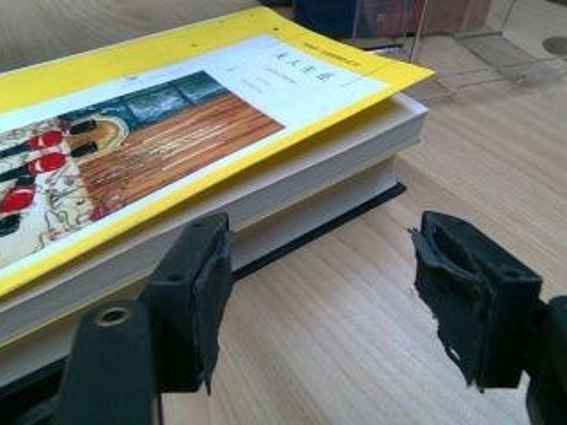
the dark book seen at (335, 224) camera range	195 millimeters.
point (546, 243) depth value	186 millimeters.
range offset point (491, 36) behind point (434, 376)	187 millimeters.
point (440, 186) distance from lens	213 millimeters.
depth gap point (287, 257) vs point (349, 369)	35 millimeters.
range point (440, 186) to the dark book seen at (335, 224)	67 millimeters.
point (96, 71) z distance from camera	196 millimeters.
